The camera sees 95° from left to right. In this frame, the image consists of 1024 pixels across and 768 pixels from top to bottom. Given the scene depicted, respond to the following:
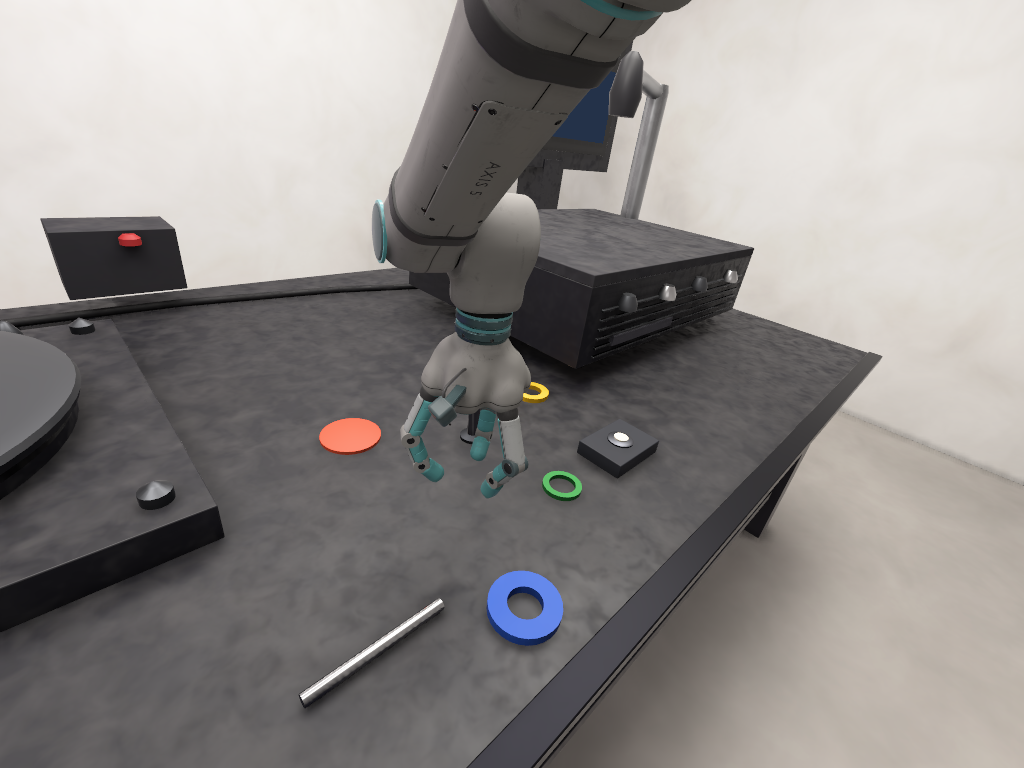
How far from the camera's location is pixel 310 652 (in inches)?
18.86

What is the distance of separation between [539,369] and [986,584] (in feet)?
6.584

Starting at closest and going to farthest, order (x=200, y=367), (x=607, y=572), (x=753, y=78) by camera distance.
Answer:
1. (x=607, y=572)
2. (x=200, y=367)
3. (x=753, y=78)

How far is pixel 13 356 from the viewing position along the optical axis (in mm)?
686

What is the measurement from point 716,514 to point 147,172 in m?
2.657

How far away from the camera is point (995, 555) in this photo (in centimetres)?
191.1

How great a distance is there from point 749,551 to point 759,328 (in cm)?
83.9

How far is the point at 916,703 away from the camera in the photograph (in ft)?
4.330

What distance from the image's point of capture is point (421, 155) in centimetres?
28.3

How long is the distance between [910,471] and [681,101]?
2613mm

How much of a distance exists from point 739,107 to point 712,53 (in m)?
0.388

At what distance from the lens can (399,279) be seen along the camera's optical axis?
5.287ft

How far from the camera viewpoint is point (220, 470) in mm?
693

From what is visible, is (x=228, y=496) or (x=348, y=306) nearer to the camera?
(x=228, y=496)

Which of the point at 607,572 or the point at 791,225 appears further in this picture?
the point at 791,225

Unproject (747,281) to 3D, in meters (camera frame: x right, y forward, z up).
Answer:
(1.572, 3.104, 0.684)

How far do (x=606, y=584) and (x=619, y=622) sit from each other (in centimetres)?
5.6

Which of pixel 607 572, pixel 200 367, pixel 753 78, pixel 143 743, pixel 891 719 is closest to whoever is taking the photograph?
pixel 143 743

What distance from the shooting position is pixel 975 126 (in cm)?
221.2

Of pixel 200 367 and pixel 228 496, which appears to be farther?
pixel 200 367

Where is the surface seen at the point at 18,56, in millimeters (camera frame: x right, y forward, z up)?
(-1816, 1711, 1205)

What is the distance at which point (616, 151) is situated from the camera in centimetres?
352.5

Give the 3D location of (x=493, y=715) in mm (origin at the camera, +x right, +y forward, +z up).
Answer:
(-18, 449, -320)
